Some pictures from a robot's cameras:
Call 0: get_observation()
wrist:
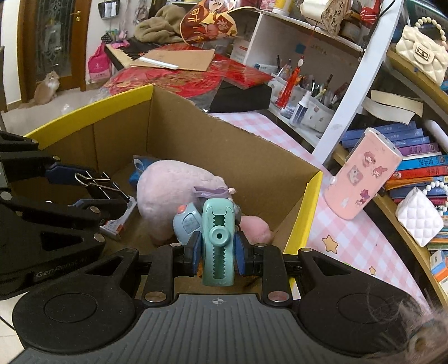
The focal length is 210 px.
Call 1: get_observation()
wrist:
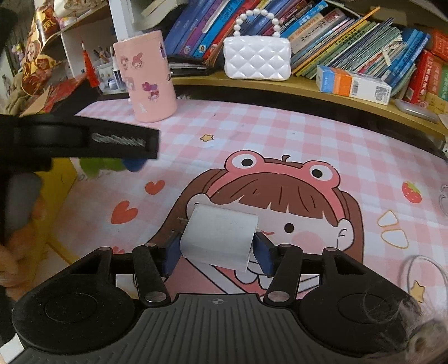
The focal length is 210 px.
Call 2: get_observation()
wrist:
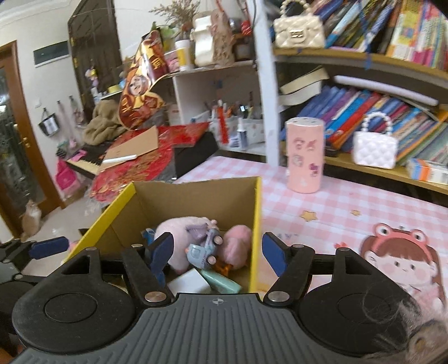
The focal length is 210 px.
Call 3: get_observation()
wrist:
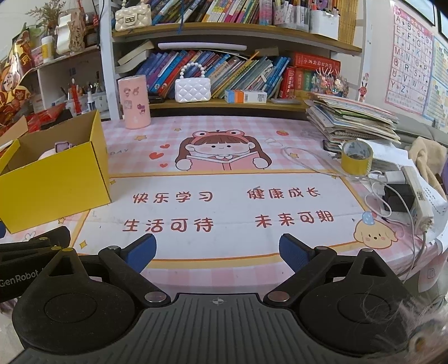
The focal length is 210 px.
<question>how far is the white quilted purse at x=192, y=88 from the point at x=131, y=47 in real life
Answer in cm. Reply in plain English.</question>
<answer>About 31.9 cm.</answer>
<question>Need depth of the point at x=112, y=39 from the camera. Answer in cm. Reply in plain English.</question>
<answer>Around 52.1 cm.</answer>
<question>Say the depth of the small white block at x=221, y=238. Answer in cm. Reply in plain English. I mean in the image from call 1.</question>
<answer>It's roughly 13.5 cm from the lens.</answer>
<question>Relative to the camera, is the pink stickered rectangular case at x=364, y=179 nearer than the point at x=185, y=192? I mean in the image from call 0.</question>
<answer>no</answer>
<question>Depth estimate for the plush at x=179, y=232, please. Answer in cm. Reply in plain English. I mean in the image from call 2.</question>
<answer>29.3 cm or so.</answer>
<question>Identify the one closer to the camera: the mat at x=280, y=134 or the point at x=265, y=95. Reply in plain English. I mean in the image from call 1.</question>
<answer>Should be the mat at x=280, y=134.</answer>
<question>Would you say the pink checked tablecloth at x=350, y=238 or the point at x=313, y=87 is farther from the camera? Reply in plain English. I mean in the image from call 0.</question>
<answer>The more distant is the point at x=313, y=87.</answer>
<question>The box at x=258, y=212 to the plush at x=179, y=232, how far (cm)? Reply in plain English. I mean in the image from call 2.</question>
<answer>Roughly 11.8 cm.</answer>
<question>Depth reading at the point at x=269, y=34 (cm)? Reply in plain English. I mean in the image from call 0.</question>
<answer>It's roughly 57.6 cm from the lens.</answer>
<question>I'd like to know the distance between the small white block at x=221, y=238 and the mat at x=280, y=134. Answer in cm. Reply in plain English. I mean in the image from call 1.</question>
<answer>Best guess: 20.7 cm.</answer>
